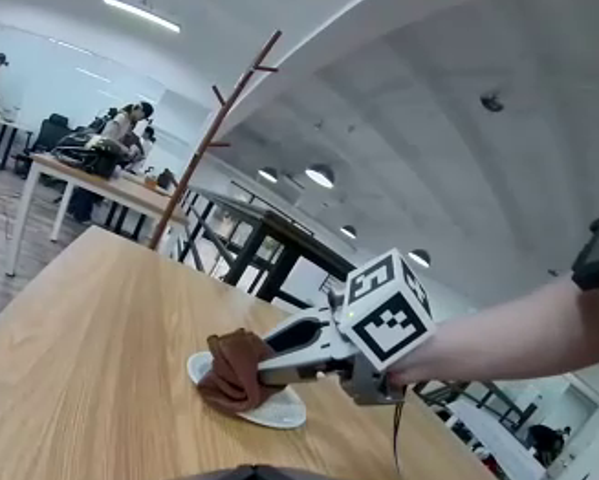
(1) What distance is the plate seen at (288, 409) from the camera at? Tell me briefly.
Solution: Somewhere near 0.319 m.
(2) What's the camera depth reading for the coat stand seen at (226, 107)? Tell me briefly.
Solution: About 1.141 m.
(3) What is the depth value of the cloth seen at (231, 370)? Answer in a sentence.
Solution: The cloth seen at (231, 370) sits about 0.241 m away.
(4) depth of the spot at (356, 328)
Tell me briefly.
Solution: Estimated at 0.231 m.
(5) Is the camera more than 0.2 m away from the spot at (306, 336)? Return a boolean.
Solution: true
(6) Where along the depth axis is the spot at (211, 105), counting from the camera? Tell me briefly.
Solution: 5.050 m, roughly.
